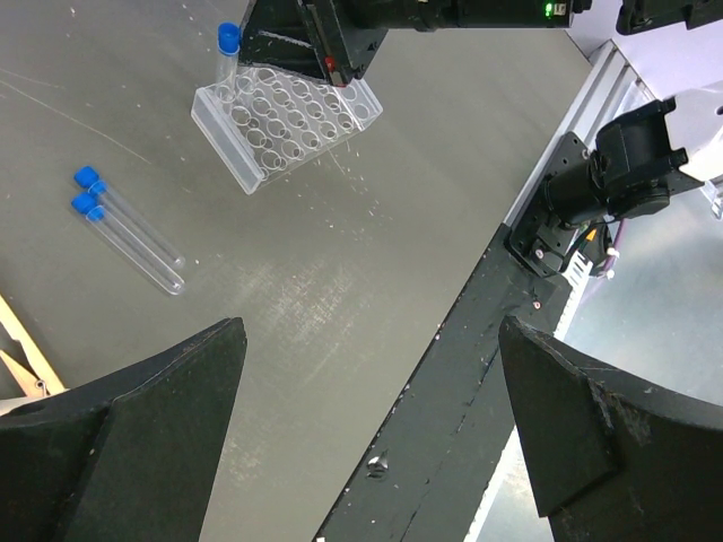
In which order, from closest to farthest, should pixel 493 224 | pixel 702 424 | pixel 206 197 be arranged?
1. pixel 702 424
2. pixel 206 197
3. pixel 493 224

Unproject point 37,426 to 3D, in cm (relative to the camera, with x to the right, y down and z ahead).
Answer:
(-4.6, 2.1, 6.0)

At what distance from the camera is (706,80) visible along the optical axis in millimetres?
624

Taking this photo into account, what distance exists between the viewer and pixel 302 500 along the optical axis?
31.8 cm

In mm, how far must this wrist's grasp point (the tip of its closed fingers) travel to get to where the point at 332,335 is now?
209

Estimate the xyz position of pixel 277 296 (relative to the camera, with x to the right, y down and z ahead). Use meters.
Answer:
(-0.069, 0.019, 0.339)

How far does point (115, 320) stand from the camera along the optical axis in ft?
0.938

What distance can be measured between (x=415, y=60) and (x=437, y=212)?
0.542 ft

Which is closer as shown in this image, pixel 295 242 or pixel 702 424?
pixel 702 424

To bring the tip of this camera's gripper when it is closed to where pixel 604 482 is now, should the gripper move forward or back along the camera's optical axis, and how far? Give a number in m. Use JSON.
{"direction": "back", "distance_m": 0.068}

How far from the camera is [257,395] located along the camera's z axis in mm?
318

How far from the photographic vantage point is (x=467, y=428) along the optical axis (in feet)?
1.282

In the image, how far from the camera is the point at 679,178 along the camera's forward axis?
36.5cm

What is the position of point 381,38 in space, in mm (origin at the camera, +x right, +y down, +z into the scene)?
(8, -138, 259)

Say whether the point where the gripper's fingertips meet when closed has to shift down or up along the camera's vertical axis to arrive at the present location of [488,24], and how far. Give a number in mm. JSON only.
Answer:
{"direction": "up", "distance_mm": 131}

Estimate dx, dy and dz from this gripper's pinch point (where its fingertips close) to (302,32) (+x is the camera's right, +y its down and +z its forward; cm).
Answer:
(-3.9, -15.7, 10.4)

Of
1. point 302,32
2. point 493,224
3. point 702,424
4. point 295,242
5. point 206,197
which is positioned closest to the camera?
point 702,424

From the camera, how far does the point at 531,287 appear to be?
0.463 metres

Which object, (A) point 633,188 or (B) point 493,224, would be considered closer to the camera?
(A) point 633,188

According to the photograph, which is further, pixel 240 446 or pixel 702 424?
pixel 240 446

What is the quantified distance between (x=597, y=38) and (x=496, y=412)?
1.863ft

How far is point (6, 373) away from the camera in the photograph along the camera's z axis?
0.254m

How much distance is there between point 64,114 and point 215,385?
0.904 ft

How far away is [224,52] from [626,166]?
13.32 inches

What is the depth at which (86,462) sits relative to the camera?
6.8 centimetres

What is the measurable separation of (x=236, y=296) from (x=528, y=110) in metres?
0.409

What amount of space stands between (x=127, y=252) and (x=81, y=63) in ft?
0.456
